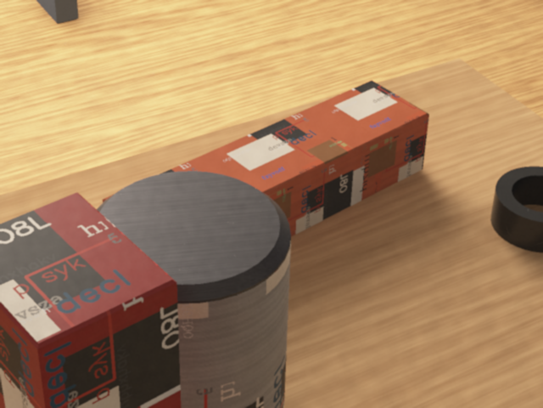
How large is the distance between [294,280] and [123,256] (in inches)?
11.28

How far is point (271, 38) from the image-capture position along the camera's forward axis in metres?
2.40

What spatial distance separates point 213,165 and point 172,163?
0.07 m

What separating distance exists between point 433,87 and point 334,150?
14.6 cm

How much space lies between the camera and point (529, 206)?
621mm

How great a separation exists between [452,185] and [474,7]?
197.2 centimetres

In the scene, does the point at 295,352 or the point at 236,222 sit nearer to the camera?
the point at 236,222

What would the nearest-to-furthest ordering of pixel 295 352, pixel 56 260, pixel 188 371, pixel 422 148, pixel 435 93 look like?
pixel 56 260, pixel 188 371, pixel 295 352, pixel 422 148, pixel 435 93

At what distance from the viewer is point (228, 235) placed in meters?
0.42

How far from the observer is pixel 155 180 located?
0.45 m

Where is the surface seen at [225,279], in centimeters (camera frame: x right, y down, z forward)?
(-1.6, 2.5, 40.0)

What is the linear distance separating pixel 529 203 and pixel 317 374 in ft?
0.56

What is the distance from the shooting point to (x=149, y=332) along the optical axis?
28.5cm

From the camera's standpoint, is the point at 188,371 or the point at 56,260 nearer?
the point at 56,260

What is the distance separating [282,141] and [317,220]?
44mm

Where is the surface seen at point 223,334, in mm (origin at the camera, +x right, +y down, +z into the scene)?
(-17, 45, 409)

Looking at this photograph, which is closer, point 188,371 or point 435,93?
point 188,371

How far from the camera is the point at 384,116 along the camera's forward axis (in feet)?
2.03

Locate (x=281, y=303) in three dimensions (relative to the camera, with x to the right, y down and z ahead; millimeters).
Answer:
(4, 36, 427)

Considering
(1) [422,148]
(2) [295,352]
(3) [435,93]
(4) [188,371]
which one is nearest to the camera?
(4) [188,371]

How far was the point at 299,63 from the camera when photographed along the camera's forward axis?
2.33 m

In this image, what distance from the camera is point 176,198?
43.6 centimetres

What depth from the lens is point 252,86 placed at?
7.395 ft
